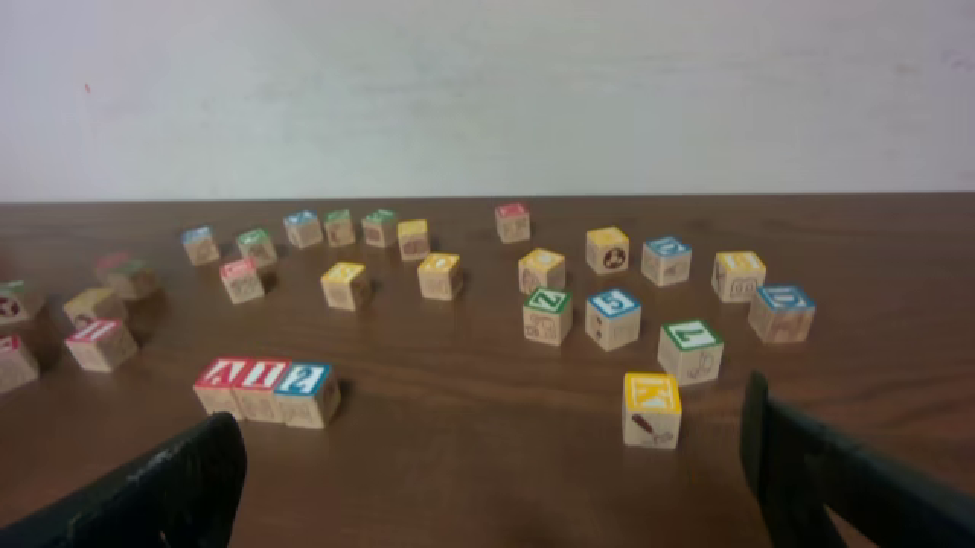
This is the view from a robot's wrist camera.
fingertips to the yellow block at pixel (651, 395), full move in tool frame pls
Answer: right by 9.7cm, down by 11.3cm, forward by 16.0cm
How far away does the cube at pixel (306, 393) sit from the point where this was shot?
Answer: 31.3cm
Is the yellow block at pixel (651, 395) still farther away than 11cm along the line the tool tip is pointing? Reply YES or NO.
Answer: YES
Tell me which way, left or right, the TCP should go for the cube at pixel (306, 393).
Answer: left
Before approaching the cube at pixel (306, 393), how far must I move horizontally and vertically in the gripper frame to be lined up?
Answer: left by 11.2cm, down by 12.9cm
